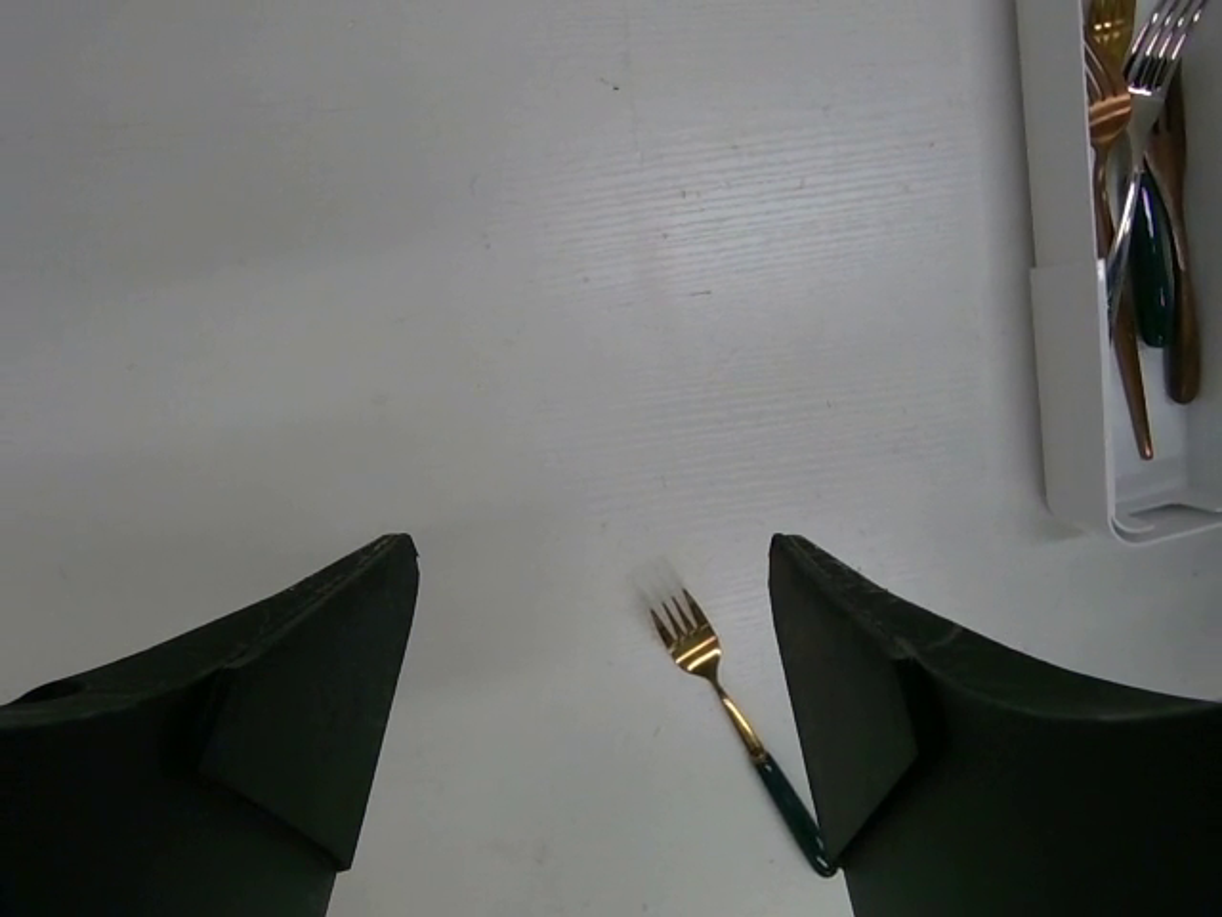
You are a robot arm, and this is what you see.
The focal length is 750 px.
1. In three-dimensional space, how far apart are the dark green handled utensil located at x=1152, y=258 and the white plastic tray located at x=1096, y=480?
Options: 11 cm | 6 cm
11 cm
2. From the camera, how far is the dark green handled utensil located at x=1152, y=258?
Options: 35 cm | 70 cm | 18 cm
35 cm
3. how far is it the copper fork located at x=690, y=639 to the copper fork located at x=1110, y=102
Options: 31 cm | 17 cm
31 cm
